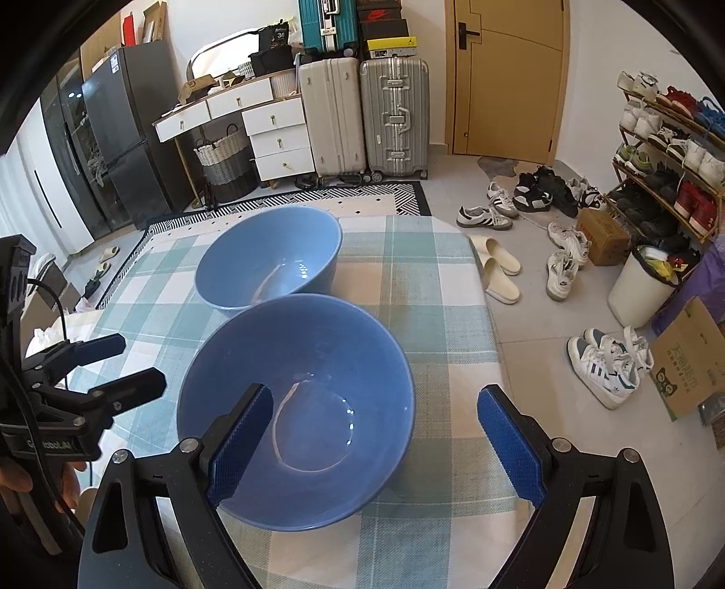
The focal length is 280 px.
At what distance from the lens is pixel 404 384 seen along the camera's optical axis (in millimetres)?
189

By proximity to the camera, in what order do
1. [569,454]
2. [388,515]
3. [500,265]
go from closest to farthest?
[569,454] → [388,515] → [500,265]

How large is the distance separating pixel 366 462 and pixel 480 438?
0.387 ft

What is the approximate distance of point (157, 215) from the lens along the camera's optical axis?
1591 millimetres

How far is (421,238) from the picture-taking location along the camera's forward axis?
432 millimetres

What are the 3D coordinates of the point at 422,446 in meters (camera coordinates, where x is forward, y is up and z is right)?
(0.241, -0.125, 0.044)

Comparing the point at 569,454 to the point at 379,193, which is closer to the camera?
the point at 569,454

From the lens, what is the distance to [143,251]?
1.43 m

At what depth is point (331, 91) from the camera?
112.4 cm

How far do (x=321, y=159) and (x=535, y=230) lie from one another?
50.67 inches

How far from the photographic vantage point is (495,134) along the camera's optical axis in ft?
5.70

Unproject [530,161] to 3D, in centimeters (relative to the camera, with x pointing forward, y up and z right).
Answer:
(189.2, 134.1, 135.4)

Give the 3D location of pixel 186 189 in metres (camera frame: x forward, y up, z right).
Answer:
(1.660, 0.990, -1.507)

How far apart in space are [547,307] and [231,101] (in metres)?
1.93

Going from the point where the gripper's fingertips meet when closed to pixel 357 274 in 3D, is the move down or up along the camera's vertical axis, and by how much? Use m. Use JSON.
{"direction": "up", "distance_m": 0.093}

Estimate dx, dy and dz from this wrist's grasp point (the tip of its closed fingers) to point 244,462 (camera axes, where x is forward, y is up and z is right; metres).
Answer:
(-0.052, -0.014, -0.046)

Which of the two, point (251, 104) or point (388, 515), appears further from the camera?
point (251, 104)

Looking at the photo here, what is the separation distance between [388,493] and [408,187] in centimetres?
160.3

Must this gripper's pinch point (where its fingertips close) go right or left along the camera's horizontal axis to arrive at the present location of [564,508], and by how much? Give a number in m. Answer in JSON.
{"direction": "right", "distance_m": 0.044}

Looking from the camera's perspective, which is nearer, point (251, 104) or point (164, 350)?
point (164, 350)

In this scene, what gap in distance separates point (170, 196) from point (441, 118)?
7.034 ft

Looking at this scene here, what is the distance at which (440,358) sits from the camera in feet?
0.98

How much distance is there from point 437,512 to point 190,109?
2.04 m

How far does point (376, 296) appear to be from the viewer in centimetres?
36.2

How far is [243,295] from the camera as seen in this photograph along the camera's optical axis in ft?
1.10

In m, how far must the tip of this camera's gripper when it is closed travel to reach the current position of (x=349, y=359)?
0.12

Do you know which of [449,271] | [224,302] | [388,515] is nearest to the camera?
[388,515]
